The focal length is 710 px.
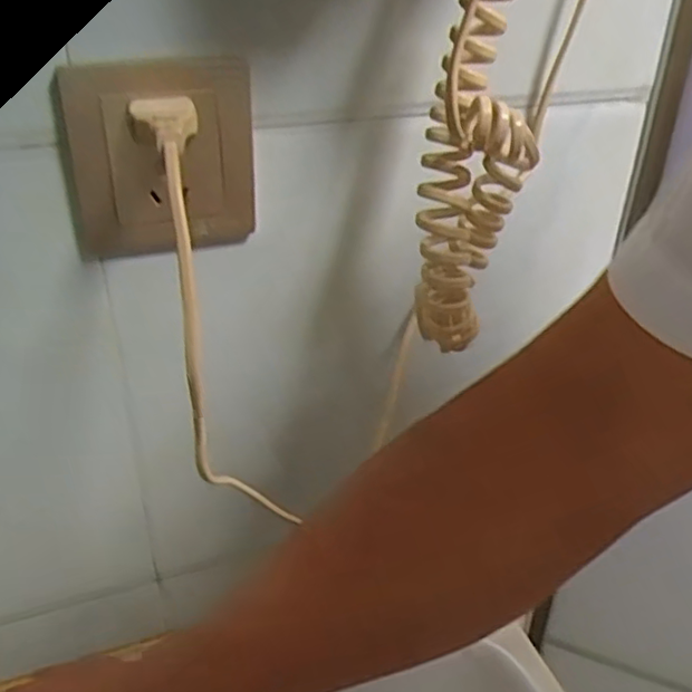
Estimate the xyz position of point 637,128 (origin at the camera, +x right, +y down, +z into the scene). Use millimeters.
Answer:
(179, -133, 435)

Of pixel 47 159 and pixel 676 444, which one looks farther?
pixel 47 159

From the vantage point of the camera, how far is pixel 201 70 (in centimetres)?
32.9

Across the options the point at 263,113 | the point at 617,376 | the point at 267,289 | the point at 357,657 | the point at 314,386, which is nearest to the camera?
the point at 617,376

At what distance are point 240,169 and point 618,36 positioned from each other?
22.0 centimetres

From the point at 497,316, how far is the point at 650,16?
199 millimetres

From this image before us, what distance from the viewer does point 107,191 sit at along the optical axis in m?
0.343

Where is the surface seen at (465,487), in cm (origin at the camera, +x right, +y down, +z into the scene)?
(5.1, 6.1, 30.4)

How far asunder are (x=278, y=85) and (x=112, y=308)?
14.4 cm

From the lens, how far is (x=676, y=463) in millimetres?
297

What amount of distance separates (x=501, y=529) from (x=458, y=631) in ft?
0.178

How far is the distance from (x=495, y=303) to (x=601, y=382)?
0.198m

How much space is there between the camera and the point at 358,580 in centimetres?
31.5

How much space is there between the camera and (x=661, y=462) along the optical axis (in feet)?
0.973

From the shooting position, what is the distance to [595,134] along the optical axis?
42.9 cm

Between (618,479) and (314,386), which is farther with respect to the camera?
(314,386)

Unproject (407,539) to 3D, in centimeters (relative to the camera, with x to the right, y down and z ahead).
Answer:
(2.7, 8.5, 31.1)

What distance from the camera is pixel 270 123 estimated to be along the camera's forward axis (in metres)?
0.361

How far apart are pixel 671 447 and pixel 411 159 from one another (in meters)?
0.203

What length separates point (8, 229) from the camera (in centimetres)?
36.6

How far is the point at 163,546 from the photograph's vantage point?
471 mm

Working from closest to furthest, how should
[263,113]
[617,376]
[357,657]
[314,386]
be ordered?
1. [617,376]
2. [357,657]
3. [263,113]
4. [314,386]

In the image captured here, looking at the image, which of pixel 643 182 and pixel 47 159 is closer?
pixel 47 159
